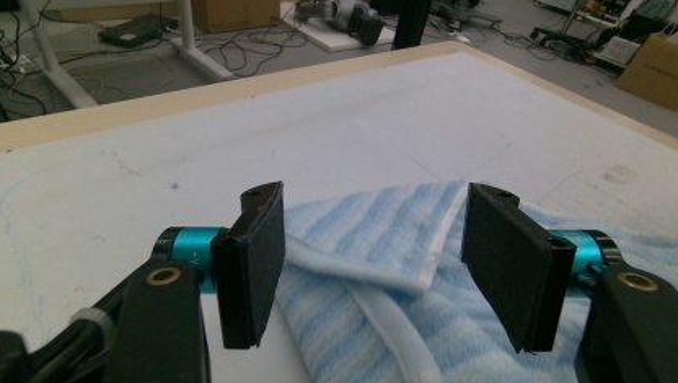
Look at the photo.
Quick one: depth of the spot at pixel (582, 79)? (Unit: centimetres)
roughly 261 cm
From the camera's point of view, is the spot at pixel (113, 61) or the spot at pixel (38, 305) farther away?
the spot at pixel (113, 61)
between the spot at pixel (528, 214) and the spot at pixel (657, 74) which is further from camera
the spot at pixel (657, 74)
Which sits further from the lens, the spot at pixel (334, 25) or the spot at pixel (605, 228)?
the spot at pixel (334, 25)
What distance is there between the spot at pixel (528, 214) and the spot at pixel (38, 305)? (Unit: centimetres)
roughly 33 cm
